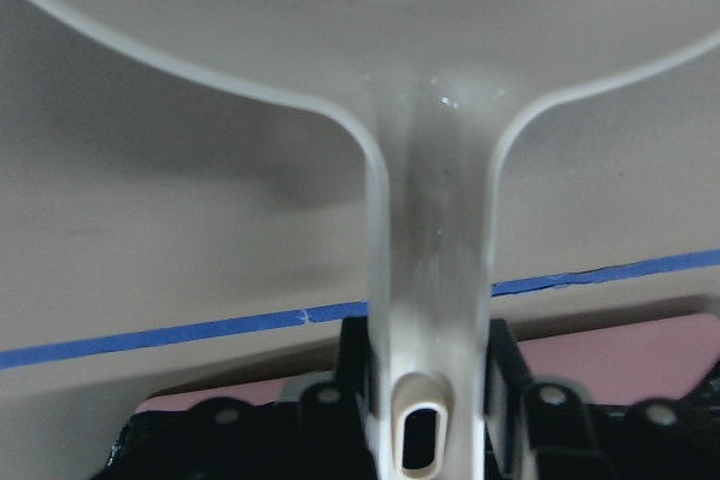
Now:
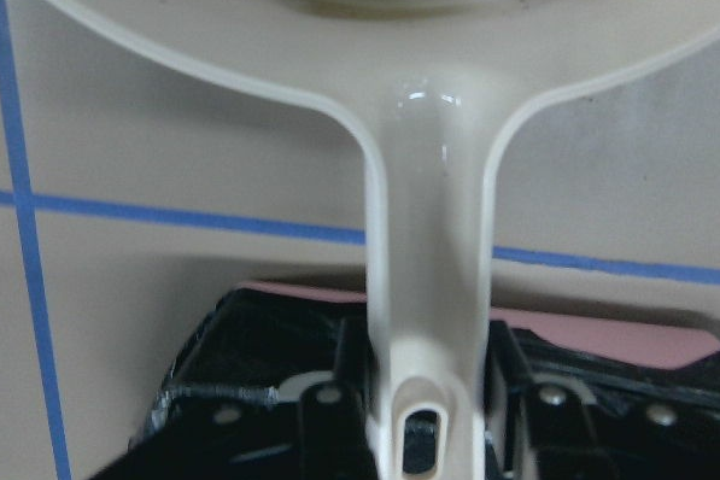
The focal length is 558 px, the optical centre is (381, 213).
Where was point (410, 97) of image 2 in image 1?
moved
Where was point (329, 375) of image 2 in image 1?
on the gripper
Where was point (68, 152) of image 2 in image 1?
out of view
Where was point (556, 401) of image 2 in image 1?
on the gripper
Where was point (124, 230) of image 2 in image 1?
out of view
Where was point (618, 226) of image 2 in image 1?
[594, 233]
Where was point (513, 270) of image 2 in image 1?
hidden
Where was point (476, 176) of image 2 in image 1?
moved
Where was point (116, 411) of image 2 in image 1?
out of view
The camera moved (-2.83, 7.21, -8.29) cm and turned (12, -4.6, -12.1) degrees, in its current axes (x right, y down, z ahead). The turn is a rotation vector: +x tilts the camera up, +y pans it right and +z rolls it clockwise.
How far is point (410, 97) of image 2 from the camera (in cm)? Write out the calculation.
Same point in image 1: it moved, so can't triangulate
Depth by eye ≈ 14.4 cm
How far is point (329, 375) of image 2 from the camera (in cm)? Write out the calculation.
Same point in image 1: it moves with the camera, so can't triangulate
Depth by eye ≈ 11.6 cm
